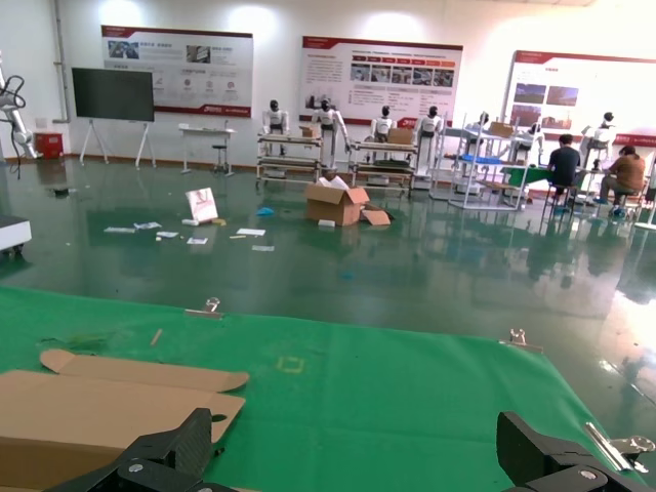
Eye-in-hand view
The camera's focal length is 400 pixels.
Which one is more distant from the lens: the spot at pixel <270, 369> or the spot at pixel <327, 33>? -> the spot at pixel <327, 33>
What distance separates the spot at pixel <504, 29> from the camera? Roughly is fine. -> around 21 ft
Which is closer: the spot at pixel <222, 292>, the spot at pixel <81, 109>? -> the spot at pixel <222, 292>
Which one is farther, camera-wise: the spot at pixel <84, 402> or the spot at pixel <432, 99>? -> the spot at pixel <432, 99>
